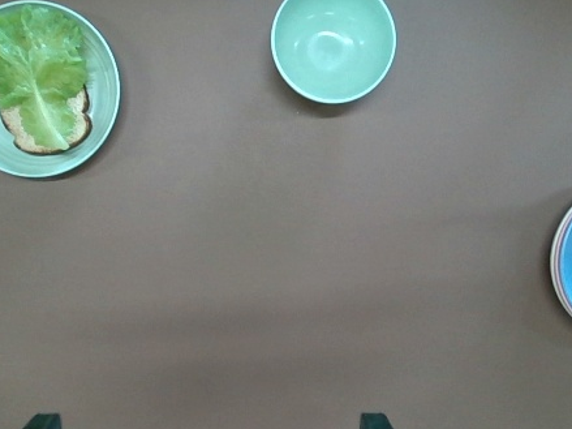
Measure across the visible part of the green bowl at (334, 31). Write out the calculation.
Physical size ≈ 13.5 cm
Edge pixels: (271, 40), (395, 40)
Size in pixels = 395 − 271 = 124 px
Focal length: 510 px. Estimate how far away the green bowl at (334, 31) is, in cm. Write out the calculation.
Depth = focal length × physical size ÷ size in pixels = 510 × 13.5 ÷ 124 = 55.5 cm
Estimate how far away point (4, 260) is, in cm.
61.3
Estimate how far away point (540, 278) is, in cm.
61.1
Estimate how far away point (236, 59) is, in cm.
59.5
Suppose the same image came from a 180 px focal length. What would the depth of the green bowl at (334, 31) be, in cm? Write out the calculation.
Depth = focal length × physical size ÷ size in pixels = 180 × 13.5 ÷ 124 = 19.6 cm
